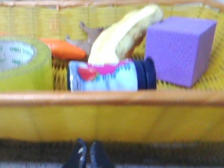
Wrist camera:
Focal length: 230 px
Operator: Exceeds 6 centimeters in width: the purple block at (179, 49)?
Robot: yes
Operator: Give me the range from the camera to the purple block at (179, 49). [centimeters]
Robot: Roughly 25.1 centimeters from the viewpoint.
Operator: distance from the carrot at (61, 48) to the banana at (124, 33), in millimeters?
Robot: It's about 85 millimeters.
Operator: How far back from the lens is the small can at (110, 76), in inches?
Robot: Somewhere near 8.0 inches.
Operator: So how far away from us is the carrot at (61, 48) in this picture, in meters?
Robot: It's about 0.304 meters away.
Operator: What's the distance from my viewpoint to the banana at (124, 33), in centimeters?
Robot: Roughly 28.8 centimeters from the viewpoint.
